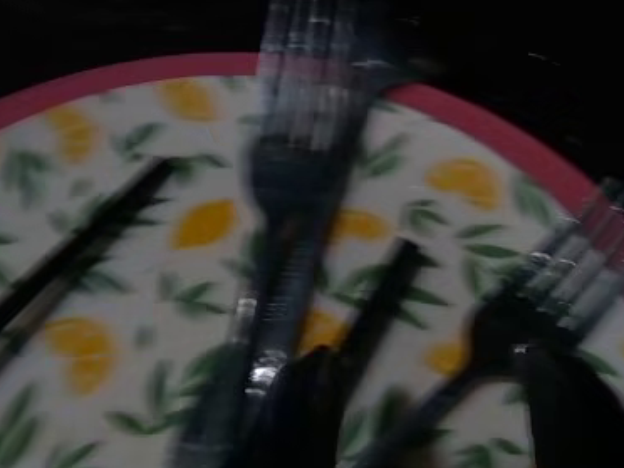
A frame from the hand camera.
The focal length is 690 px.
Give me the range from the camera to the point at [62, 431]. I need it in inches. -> Roughly 5.7 inches.
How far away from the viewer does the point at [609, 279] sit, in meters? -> That's 0.154 meters.
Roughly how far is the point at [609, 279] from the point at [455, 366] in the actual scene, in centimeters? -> Roughly 4.3 centimeters in a straight line.
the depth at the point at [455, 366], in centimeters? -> The point at [455, 366] sits about 14.9 centimeters away.
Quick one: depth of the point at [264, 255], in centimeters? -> Close to 16.9 centimeters.
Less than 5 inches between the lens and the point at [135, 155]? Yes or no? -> no
